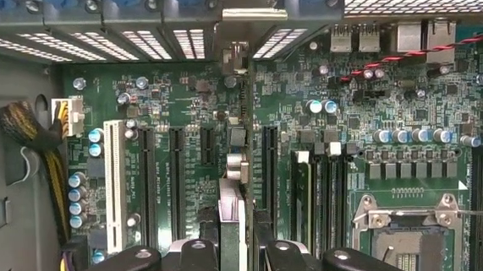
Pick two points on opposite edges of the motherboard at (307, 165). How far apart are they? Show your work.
Physical size ≈ 27.6 cm
Edge pixels: (68, 159), (472, 170)
Apparent size = √((472 - 68)² + (170 - 159)²) = 404 px
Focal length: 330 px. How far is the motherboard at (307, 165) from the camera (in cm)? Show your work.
Distance = focal length · physical size / apparent size = 330 · 27.6 / 404 = 22.5 cm
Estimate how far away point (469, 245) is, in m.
0.229
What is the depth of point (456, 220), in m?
0.227
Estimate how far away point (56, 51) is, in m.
0.168
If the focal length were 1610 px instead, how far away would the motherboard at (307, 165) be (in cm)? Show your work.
Distance = focal length · physical size / apparent size = 1610 · 27.6 / 404 = 110.0 cm
